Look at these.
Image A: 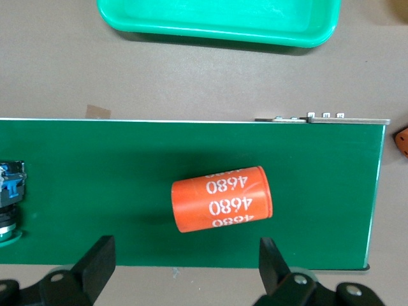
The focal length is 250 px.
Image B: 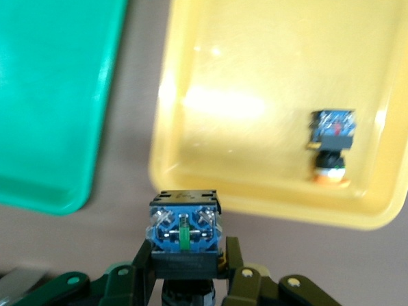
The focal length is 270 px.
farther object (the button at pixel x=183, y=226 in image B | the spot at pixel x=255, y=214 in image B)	the spot at pixel x=255, y=214 in image B
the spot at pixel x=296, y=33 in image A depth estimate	273 mm
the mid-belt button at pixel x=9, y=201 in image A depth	225 mm
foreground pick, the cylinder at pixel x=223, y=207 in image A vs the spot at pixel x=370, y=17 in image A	the cylinder at pixel x=223, y=207 in image A
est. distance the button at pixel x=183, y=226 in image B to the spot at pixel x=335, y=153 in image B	199 mm
